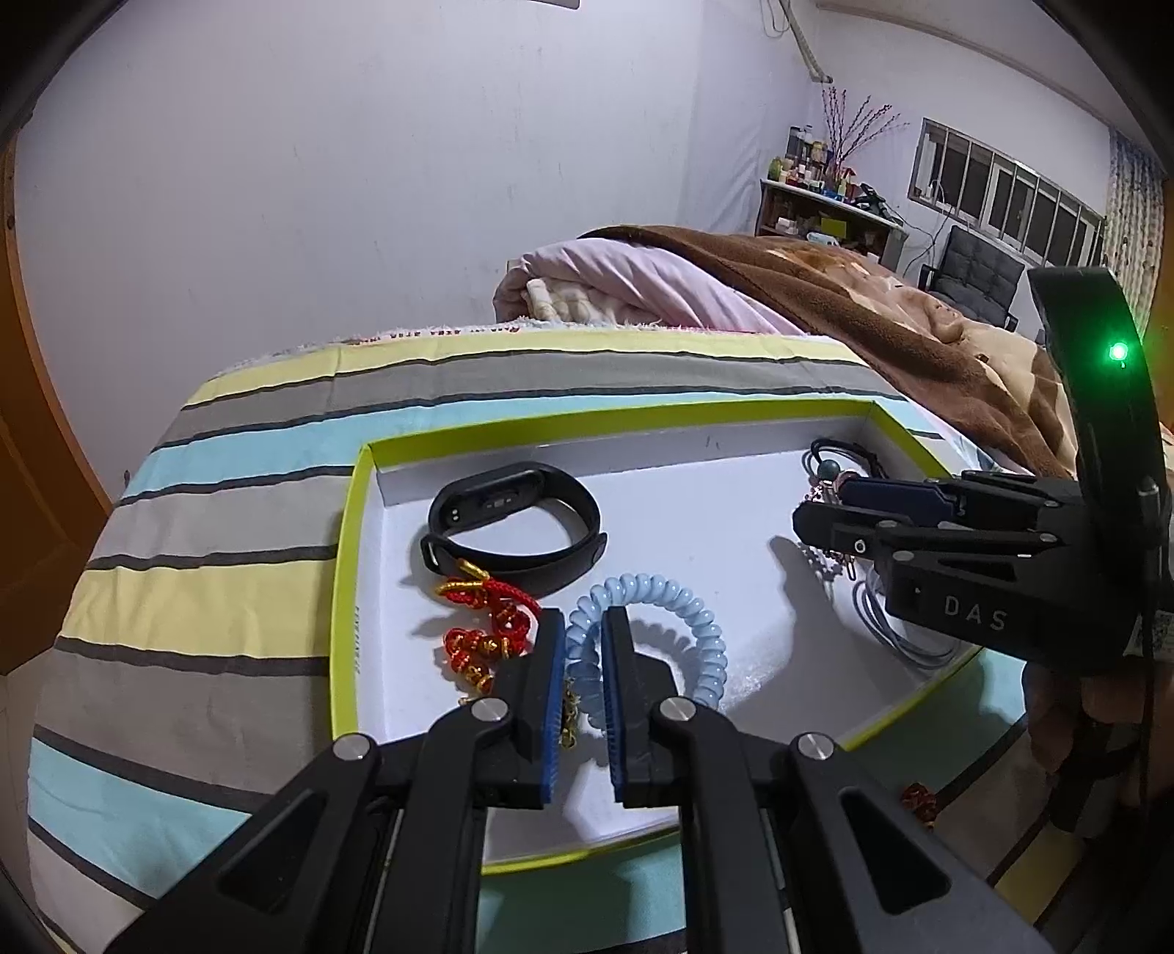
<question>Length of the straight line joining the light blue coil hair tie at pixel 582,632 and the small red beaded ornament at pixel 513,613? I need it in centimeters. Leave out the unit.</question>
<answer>2.4</answer>
